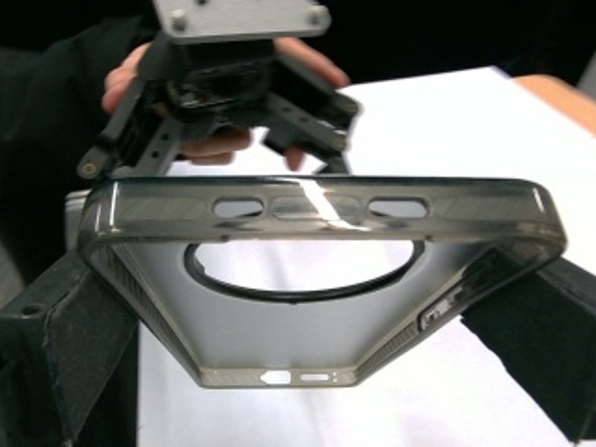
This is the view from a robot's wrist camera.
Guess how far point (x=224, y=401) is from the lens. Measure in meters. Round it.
0.25 meters.

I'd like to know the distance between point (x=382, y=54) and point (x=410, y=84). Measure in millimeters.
720 millimeters.

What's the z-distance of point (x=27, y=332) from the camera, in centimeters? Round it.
6 centimeters.

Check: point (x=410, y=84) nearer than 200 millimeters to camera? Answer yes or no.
No.

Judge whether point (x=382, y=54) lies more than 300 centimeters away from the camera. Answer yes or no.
No.

